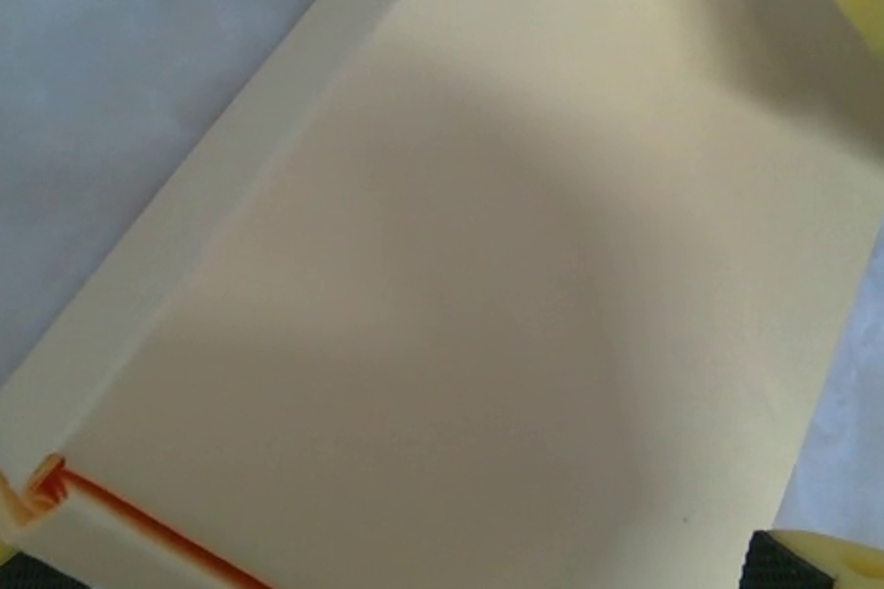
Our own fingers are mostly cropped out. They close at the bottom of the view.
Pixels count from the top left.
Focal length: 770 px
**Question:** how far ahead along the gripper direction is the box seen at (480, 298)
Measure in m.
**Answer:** 0.020m

